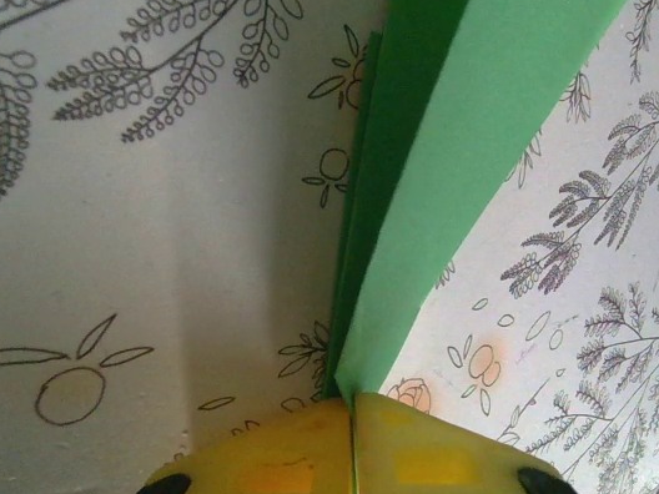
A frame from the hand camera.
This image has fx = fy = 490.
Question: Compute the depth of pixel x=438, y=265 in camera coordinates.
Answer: 98 millimetres

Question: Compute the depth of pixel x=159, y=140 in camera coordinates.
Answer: 67 millimetres

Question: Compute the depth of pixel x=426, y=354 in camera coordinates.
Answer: 105 millimetres

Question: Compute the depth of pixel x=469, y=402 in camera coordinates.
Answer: 117 millimetres

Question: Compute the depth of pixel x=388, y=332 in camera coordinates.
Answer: 92 millimetres

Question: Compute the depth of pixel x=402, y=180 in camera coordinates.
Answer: 80 millimetres

